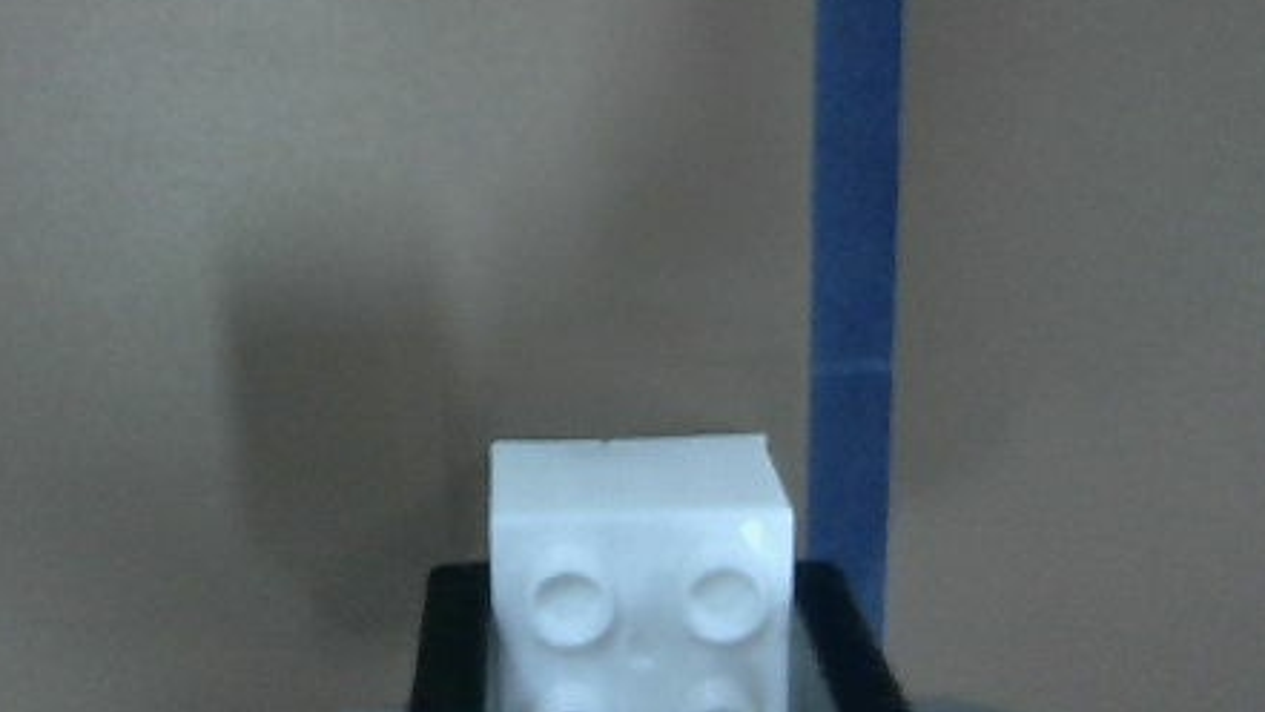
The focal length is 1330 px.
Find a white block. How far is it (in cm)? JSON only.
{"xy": [641, 552], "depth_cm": 14.3}
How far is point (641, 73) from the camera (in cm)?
15.3
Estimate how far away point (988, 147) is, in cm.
15.6
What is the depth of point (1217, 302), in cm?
16.1
